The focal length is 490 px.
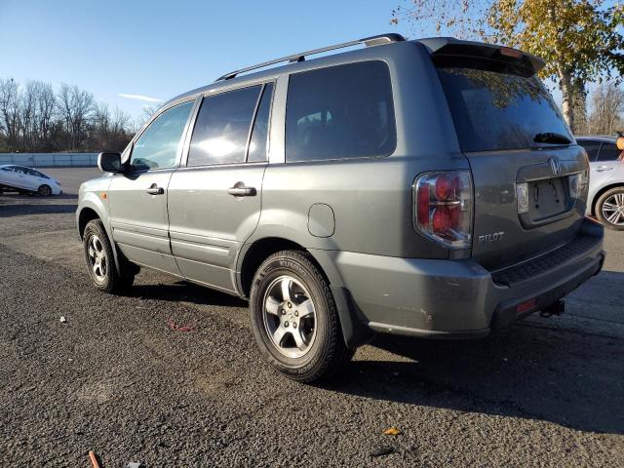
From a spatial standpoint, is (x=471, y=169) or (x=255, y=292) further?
(x=255, y=292)

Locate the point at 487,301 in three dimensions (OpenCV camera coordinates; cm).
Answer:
(88, 34, 248)

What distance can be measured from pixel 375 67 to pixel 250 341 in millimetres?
2263

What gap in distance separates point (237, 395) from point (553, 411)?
1828mm

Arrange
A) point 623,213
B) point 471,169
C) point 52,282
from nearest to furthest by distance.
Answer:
point 471,169 → point 52,282 → point 623,213

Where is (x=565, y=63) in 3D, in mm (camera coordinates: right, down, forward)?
(5625, -3783, 10945)

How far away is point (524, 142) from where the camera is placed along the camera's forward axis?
9.84ft

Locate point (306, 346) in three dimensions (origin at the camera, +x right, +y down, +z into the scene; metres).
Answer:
(-0.03, 0.72, 3.14)

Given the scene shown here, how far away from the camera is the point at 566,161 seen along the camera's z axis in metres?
3.27

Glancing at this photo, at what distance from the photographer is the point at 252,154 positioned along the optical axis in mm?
3492

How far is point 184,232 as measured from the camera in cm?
399

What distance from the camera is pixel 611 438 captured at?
249 centimetres

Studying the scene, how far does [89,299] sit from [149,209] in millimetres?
1491

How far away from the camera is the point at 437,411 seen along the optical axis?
2.79m

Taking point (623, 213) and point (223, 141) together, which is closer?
point (223, 141)

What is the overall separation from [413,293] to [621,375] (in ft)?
5.60

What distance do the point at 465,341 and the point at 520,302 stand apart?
1181 mm

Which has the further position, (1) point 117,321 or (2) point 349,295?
(1) point 117,321

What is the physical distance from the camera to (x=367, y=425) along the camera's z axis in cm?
266

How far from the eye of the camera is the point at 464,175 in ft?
8.16

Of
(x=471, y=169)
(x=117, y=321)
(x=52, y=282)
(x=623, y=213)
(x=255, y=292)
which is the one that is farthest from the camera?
(x=623, y=213)

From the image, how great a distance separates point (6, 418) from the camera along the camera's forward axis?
2.80 m

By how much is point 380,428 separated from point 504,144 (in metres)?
1.74
